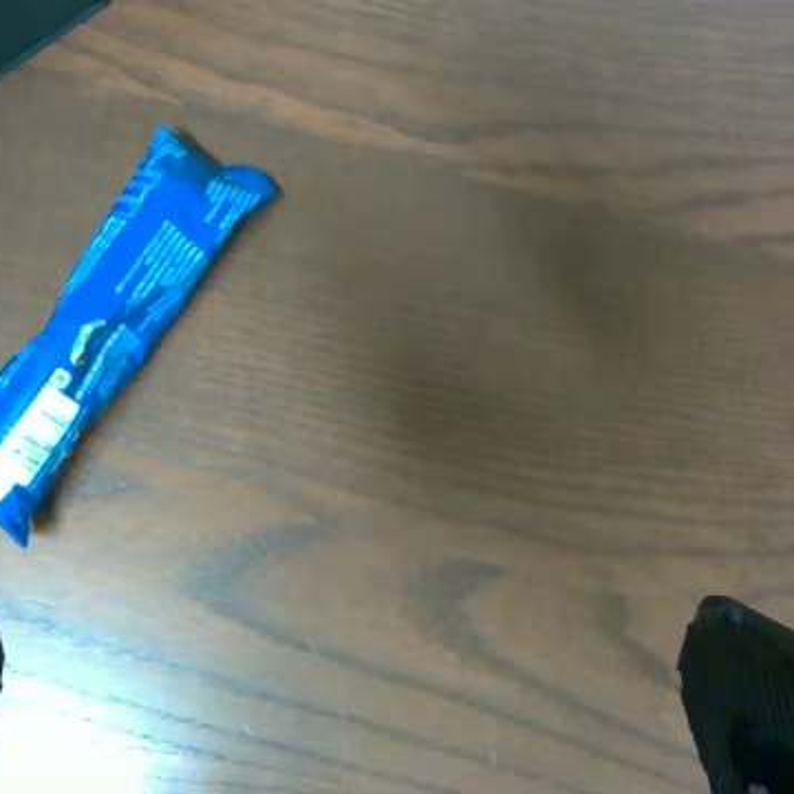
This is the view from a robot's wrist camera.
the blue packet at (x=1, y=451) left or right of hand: left
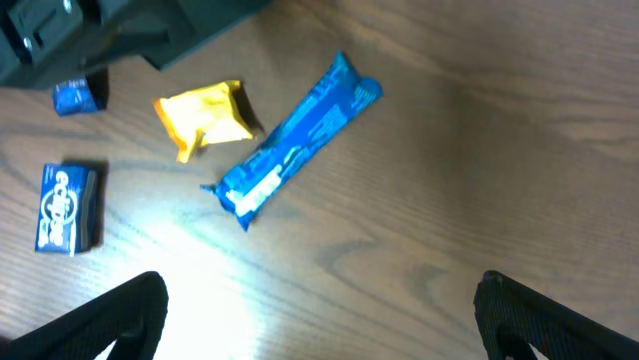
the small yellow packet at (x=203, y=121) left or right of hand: left
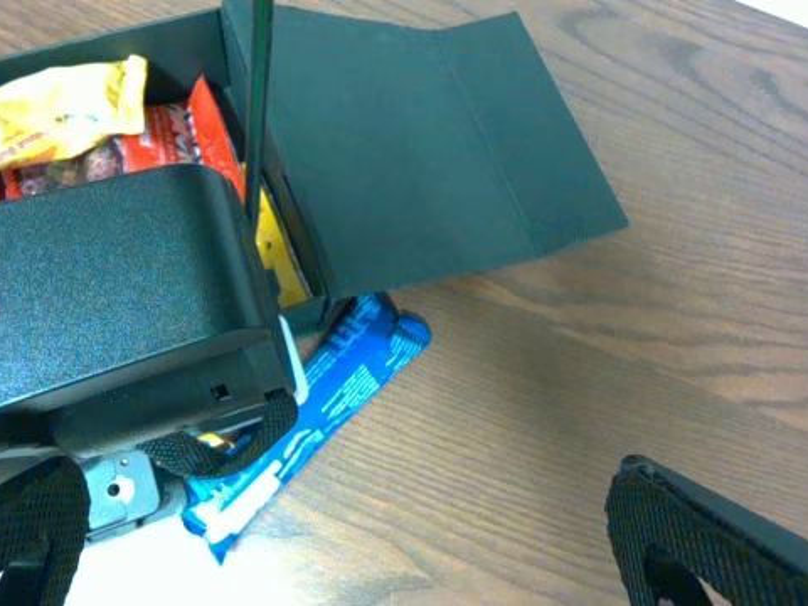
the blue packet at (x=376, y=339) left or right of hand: right
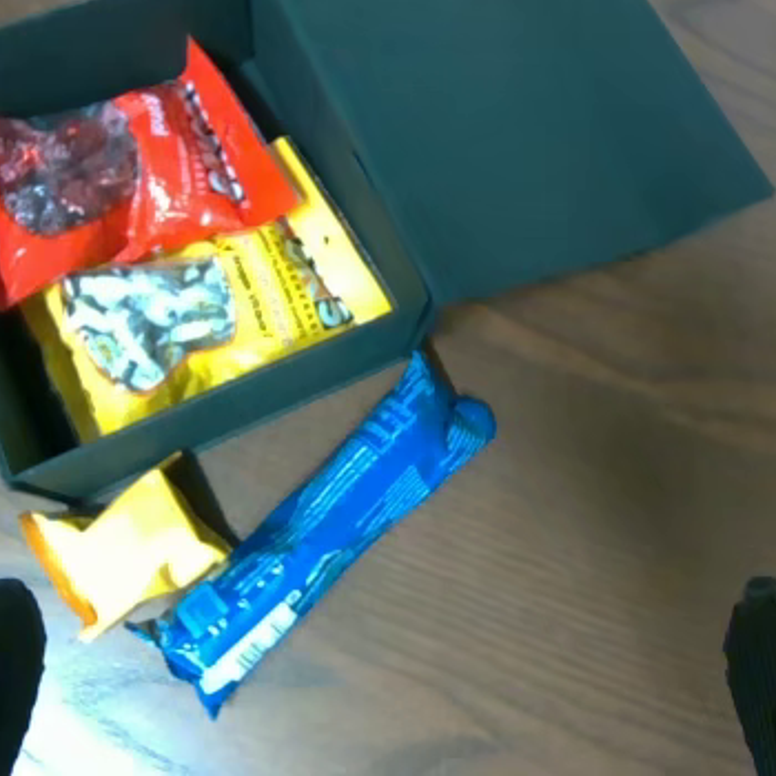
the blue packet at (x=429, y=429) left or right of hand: right
